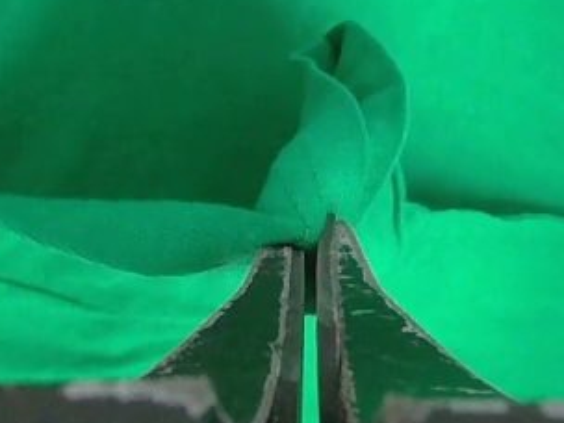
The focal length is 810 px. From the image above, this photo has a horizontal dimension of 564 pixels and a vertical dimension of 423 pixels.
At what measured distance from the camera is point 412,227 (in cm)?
31.1

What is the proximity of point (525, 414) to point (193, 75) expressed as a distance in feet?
0.82

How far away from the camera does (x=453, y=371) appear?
0.08 m

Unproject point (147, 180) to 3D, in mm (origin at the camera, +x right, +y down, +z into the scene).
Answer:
(-45, -11, 277)

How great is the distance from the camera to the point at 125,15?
262 millimetres

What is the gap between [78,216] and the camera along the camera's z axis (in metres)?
0.22

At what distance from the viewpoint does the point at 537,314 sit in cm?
35.0

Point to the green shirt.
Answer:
(323, 160)

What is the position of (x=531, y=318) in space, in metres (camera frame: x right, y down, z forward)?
(0.109, 0.046, 0.349)

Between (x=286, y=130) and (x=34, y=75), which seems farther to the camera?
(x=286, y=130)

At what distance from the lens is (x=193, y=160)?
0.28 metres

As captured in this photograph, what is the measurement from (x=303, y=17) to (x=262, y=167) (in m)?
0.06

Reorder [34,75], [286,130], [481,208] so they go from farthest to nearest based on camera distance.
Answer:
[481,208], [286,130], [34,75]

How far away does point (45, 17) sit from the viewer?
0.25 metres

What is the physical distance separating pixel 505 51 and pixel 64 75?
0.17 meters

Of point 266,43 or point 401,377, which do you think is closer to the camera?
point 401,377

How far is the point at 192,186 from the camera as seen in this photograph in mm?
283
